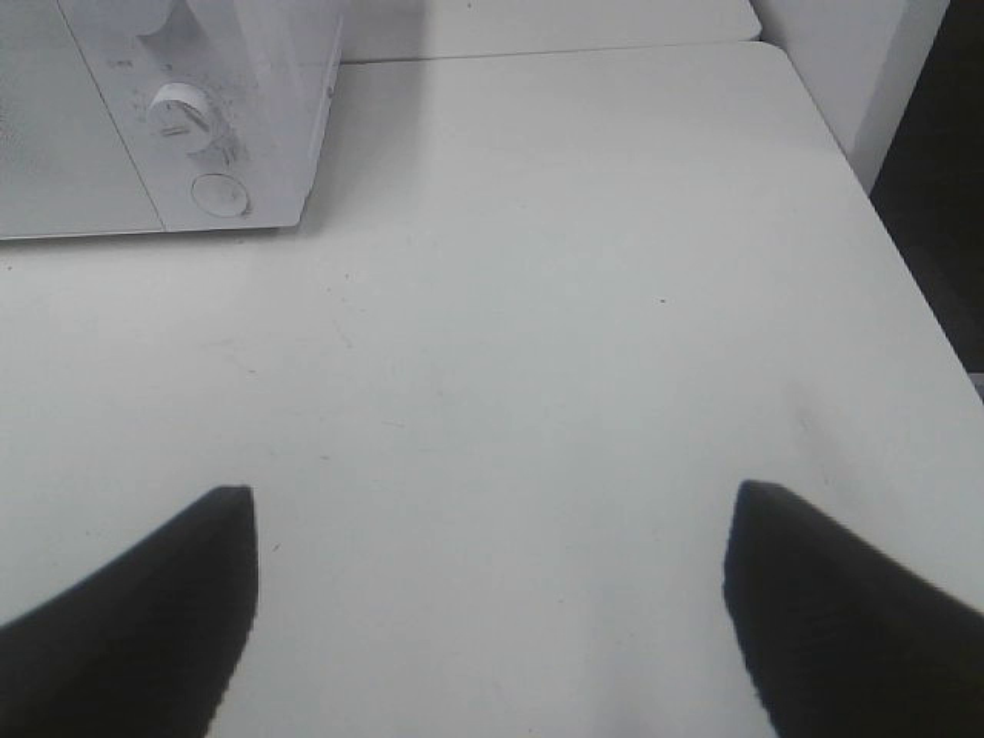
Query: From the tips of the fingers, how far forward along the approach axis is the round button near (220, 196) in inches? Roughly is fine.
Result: 16 inches
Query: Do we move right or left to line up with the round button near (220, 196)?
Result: left
